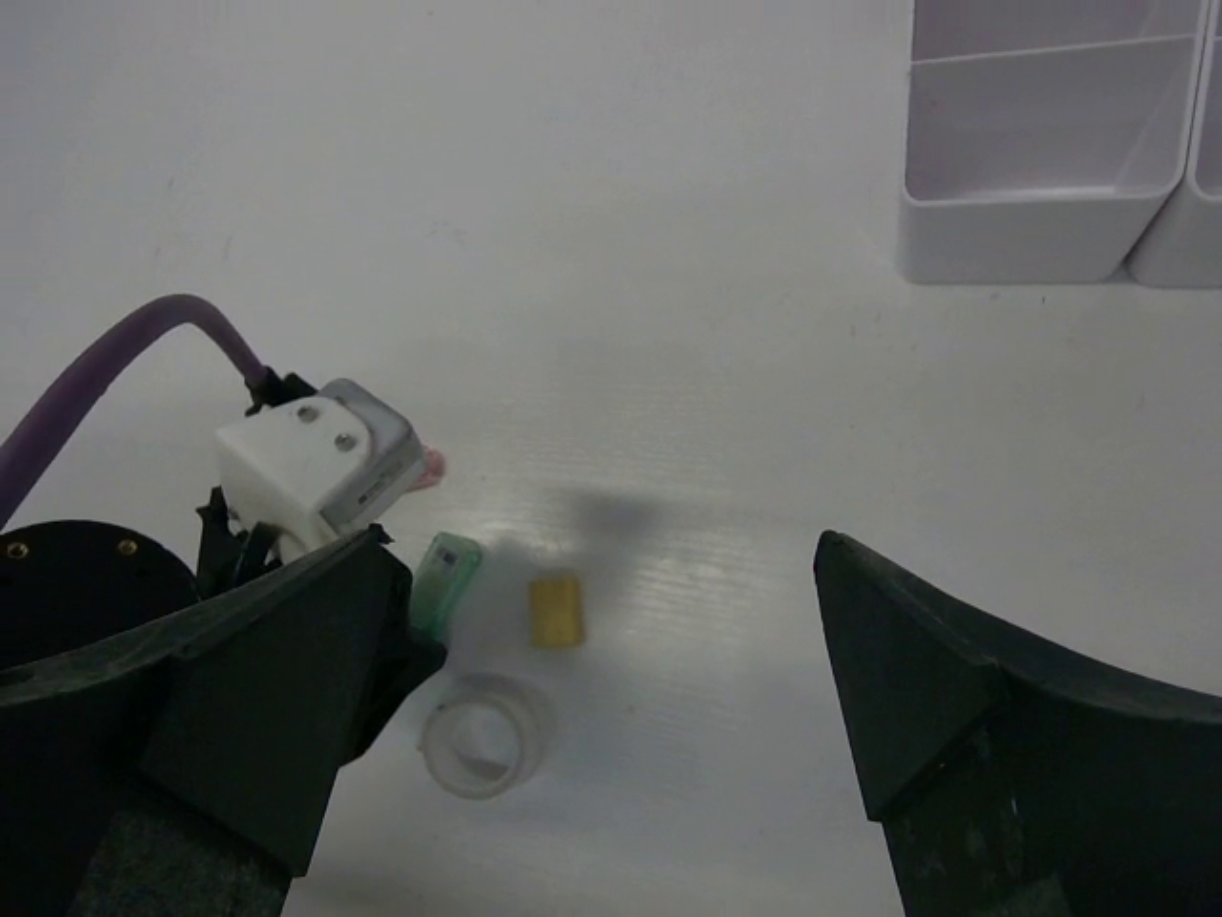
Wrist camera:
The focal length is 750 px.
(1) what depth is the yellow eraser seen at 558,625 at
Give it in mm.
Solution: That's 353 millimeters.
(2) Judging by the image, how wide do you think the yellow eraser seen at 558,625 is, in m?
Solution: Probably around 0.024 meters.
